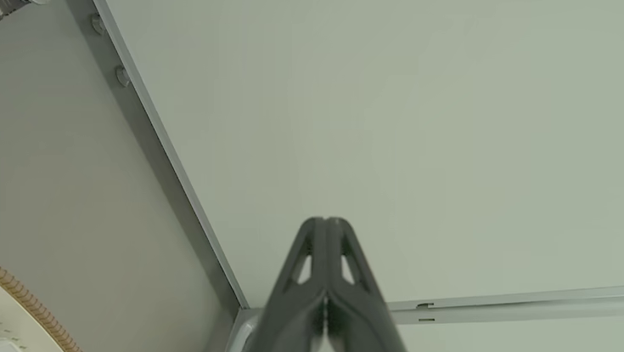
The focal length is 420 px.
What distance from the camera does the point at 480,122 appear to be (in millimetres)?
635

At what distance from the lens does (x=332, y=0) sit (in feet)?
1.91

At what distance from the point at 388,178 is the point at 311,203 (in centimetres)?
14.8

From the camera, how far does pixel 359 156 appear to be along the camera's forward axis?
696mm

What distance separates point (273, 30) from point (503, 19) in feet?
1.02

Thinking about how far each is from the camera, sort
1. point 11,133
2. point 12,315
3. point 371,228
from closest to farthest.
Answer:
point 12,315, point 11,133, point 371,228

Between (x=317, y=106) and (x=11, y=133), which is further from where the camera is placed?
(x=317, y=106)

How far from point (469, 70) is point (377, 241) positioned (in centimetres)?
34.2

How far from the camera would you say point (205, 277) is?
92.4 centimetres

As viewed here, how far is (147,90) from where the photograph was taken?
2.268 ft

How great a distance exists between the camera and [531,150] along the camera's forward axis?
0.64m

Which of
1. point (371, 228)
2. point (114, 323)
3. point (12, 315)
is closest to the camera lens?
point (12, 315)

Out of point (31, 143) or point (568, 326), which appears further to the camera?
point (568, 326)

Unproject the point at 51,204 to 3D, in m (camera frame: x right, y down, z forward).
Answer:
(-0.363, 0.039, 0.573)

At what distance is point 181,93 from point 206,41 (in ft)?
0.33

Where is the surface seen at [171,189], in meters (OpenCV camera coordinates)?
(-0.288, 0.027, 0.852)

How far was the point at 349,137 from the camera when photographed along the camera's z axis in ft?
2.23

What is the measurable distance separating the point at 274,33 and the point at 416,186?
1.101 ft

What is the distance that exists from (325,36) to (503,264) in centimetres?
52.5

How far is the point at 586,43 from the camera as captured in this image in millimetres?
552

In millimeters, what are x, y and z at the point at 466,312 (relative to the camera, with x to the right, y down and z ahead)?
(326, 285, 848)

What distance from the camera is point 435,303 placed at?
84.4 centimetres
